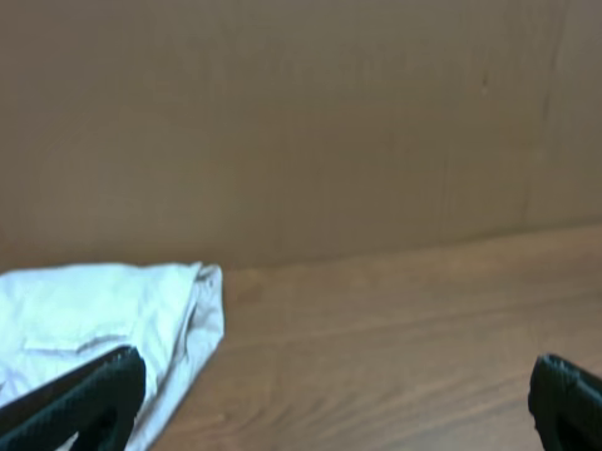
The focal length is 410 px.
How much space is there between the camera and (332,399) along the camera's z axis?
0.422 m

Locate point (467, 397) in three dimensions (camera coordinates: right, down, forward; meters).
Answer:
(0.170, 0.176, 0.399)

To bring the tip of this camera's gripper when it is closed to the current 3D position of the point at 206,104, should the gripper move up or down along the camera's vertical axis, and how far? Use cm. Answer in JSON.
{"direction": "up", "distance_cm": 18.0}

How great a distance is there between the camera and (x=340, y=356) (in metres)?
0.469

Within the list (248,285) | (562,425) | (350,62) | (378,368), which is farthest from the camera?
(248,285)

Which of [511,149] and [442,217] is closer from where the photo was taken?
[511,149]

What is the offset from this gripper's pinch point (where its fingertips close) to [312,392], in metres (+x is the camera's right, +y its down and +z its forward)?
(0.005, 0.144, 0.337)

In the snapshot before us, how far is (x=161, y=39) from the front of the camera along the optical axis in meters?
0.463

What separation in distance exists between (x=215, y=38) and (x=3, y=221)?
37.8cm

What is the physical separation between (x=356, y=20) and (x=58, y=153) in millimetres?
396

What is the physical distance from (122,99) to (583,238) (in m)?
0.688

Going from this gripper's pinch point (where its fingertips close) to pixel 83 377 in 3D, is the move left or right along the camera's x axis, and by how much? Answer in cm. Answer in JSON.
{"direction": "left", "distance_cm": 4.9}

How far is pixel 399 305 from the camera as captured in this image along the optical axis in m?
0.532

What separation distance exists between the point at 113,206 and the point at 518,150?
0.575 metres

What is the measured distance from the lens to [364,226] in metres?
0.616

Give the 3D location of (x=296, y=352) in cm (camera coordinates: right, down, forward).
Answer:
(-0.4, 15.1, 48.4)

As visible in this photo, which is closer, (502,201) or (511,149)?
(511,149)

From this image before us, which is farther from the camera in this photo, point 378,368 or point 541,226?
point 541,226

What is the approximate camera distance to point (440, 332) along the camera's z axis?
1.577 ft

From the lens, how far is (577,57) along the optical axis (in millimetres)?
501

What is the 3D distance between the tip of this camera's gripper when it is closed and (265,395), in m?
0.376

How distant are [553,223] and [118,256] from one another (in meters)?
0.688

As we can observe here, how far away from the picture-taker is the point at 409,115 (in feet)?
1.732

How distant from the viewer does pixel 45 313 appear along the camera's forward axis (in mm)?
510

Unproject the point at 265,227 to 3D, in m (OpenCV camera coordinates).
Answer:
(-0.051, 0.003, 0.606)

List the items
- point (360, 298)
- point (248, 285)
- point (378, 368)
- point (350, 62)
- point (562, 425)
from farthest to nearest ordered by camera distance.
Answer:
point (248, 285) > point (360, 298) > point (350, 62) > point (378, 368) > point (562, 425)

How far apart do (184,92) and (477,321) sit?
1.478ft
